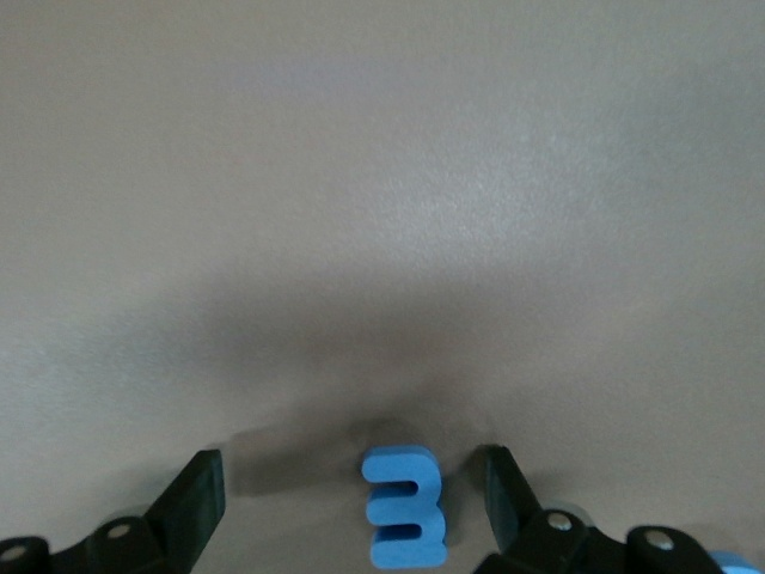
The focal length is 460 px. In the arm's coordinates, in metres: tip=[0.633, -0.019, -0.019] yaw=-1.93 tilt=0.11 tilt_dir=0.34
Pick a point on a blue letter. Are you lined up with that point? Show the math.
Blue letter: pixel (405, 504)
Going straight down, the gripper lands at: (354, 457)
Gap right in the image ≈ 0.019 m
Gap up in the image ≈ -0.008 m
Image right, in the arm's axes = (cos(yaw), sin(yaw)) = (cos(-1.93), sin(-1.93)) = (-0.352, -0.936)
Image up, in the arm's axes = (-sin(yaw), cos(yaw)) = (0.936, -0.352)
Move = gap right · image right + gap up · image up = 0.019 · (-0.352, -0.936) + (-0.008) · (0.936, -0.352) = (-0.014, -0.015) m
New position = tip + move = (0.633, -0.019) + (-0.014, -0.015) = (0.619, -0.034) m
Distance to move = √((-0.014)² + (-0.015)²) = 0.021 m
Lined up (within 0.02 m)? 0.021 ≥ 0.02, so no
